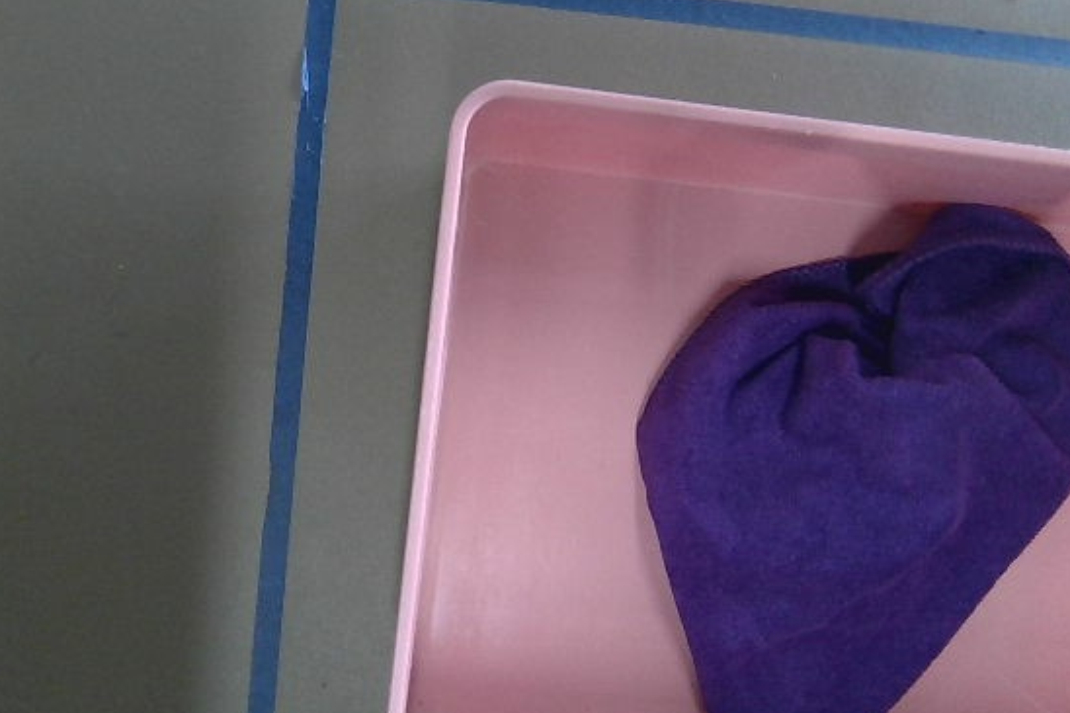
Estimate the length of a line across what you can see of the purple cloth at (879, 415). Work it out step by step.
Real size ≈ 19.8 cm
Edge pixels: (690, 645), (1035, 226)
Apparent size = √((1035 - 690)² + (645 - 226)²) = 543 px
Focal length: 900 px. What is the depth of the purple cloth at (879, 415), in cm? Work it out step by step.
Distance from the camera = focal length · real size / apparent size = 900 · 19.8 / 543 = 32.8 cm
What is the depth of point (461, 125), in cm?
23.6
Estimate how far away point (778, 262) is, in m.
0.345
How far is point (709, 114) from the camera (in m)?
0.238
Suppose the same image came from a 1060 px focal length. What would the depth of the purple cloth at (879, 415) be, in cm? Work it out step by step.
Distance from the camera = focal length · real size / apparent size = 1060 · 19.8 / 543 = 38.7 cm
